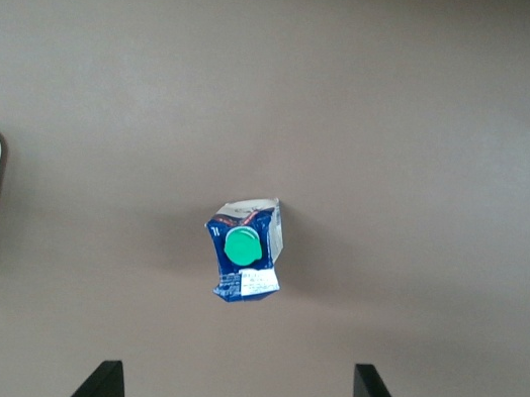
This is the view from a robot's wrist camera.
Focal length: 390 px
Q: Up or down, and how much, to bring the fingers in line with the green cap seen at (242, 249) in the wrist camera picture? Answer in inches.
A: up by 0.9
Q: left or right to line up w/ the green cap seen at (242, 249)?
A: left
Q: how far ahead of the gripper tips is the green cap seen at (242, 249) along its axis
Answer in inches.
A: 7.3
